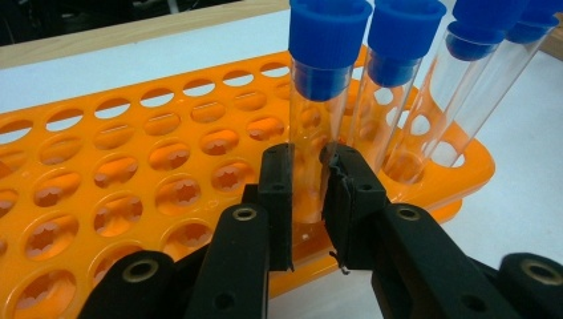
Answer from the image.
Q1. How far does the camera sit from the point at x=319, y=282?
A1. Roughly 0.139 meters.

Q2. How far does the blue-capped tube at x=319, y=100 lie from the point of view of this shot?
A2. 0.060 meters or so.

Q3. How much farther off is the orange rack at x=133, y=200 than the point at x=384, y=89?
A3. The orange rack at x=133, y=200 is 0.045 meters farther back.

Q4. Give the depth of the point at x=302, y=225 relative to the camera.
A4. 0.090 meters.

